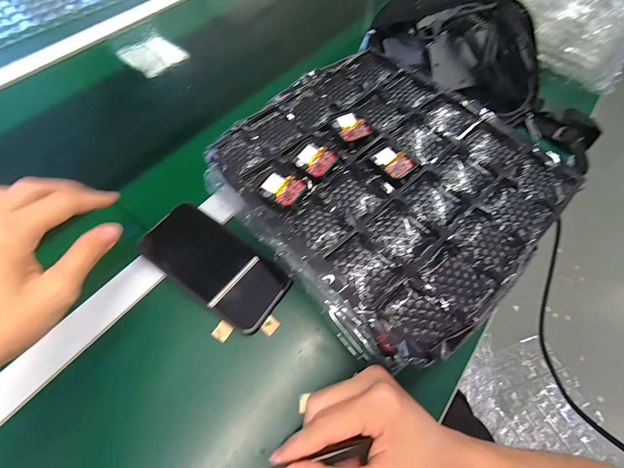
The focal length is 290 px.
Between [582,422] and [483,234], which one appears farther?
[582,422]

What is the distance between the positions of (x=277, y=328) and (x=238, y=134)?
0.672 ft

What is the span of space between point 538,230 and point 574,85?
41.1 cm

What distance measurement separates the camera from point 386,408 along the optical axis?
200 mm

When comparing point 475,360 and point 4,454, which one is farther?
point 475,360

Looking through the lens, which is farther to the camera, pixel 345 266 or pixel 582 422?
pixel 582 422

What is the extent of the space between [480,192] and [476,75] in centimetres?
21.6

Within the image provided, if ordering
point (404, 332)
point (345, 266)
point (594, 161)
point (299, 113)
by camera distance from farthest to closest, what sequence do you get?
1. point (594, 161)
2. point (299, 113)
3. point (345, 266)
4. point (404, 332)

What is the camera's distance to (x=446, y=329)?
8.73 inches

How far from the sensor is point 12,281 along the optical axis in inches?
7.33

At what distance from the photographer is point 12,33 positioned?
51.5 cm

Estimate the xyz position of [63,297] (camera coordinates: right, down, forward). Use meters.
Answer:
(-0.173, 0.044, 0.204)

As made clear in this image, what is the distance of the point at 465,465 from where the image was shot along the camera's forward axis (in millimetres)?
210

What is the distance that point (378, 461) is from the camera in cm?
19.8

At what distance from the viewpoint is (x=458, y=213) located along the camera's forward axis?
27.2 centimetres

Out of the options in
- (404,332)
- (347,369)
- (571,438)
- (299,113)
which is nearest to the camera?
(404,332)

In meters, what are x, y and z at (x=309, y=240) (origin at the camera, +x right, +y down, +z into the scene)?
(-0.002, 0.006, 0.254)

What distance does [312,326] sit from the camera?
30.3 centimetres

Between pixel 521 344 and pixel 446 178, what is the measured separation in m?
0.969

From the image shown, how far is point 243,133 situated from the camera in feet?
1.009

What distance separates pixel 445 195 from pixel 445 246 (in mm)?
58

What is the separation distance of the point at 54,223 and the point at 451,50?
1.643 ft

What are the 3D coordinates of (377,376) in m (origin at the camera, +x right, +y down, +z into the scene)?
(0.050, 0.109, 0.224)
